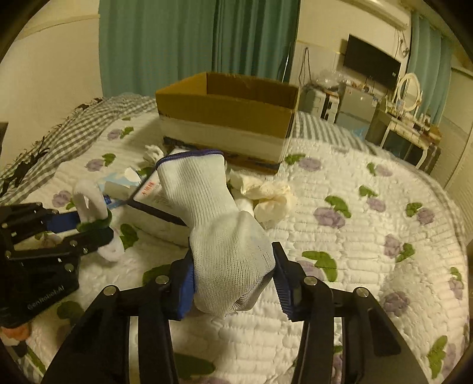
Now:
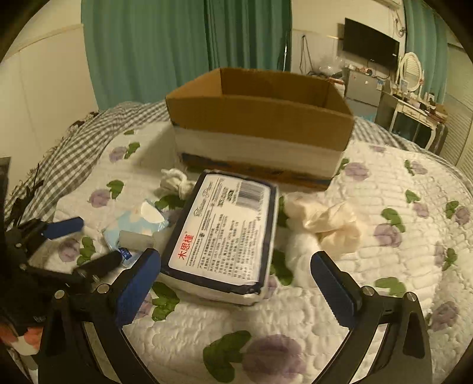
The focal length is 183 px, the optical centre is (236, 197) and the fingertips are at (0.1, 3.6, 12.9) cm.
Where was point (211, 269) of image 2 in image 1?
[160, 203]
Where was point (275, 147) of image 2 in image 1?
[234, 135]
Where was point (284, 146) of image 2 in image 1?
[241, 134]
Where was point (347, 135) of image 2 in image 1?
[288, 125]
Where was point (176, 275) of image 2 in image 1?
[135, 205]
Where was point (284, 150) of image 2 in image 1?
[240, 137]
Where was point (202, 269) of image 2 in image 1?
[153, 202]
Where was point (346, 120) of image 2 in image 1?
[286, 112]
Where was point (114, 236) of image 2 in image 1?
[101, 188]
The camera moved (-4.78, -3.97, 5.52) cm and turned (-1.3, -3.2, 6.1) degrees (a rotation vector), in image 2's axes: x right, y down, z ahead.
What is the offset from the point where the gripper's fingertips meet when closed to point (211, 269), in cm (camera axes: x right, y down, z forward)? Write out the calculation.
Match in image 1: (160, 203)
Lens distortion: small
Without the rotation = (160, 203) rotated by (1.3, 3.2, -6.1) degrees = (173, 206)
Shift in y = 206 − 269 = -63 px
Pixels from centre = 206 − 197 = 9 px
Depth = (focal length × move down − pixels from centre × move ahead) / shift = (183 × (-3.97) − 9 × 5.52) / (-63) = (-726.51 − 49.68) / (-63) = -776.19 / (-63) = 12.3 cm
Right of the camera ≈ -1.8 cm
Down from the camera ≈ 5.1 cm
Offset = (right, down, depth) − fingertips = (-1.8, 5.1, 12.3) − (0.1, 3.6, 12.9) = (-1.9, 1.5, -0.6) cm
Would the fingertips close on that exact spot? maybe
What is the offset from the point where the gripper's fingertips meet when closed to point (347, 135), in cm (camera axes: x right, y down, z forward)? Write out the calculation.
Match in image 1: (288, 125)
Lens distortion: too large to triangulate
Depth ≈ 15.6 cm
Right of the camera ≈ 11.6 cm
Down from the camera ≈ -6.5 cm
Offset = (right, down, depth) − fingertips = (11.6, -6.5, 15.6) − (0.1, 3.6, 12.9) = (11.5, -10.1, 2.7) cm
Would the fingertips close on that exact spot? no
